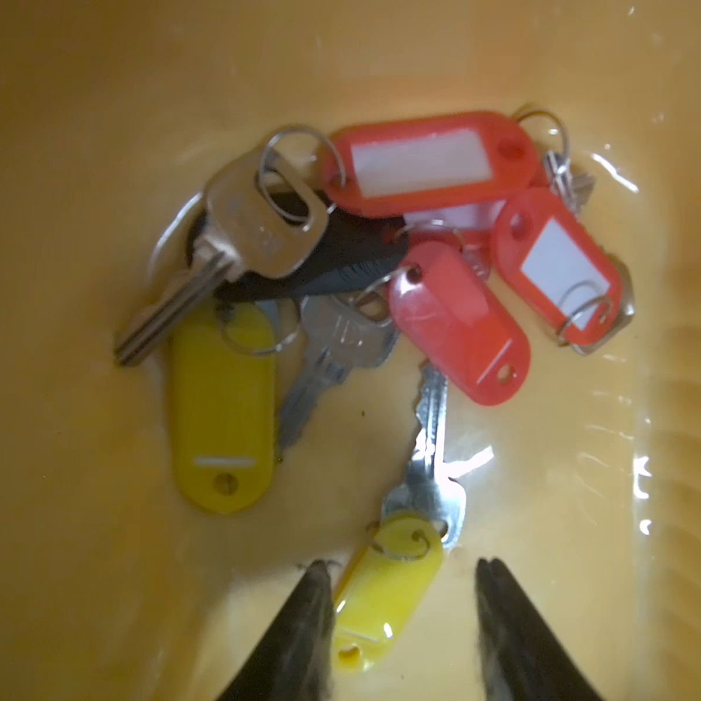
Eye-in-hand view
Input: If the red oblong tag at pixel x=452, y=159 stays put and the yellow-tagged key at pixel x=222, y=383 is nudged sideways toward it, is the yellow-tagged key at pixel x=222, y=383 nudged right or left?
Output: Right.
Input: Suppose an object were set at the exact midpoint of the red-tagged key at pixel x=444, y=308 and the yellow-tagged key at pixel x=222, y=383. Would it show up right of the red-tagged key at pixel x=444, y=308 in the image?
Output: No.
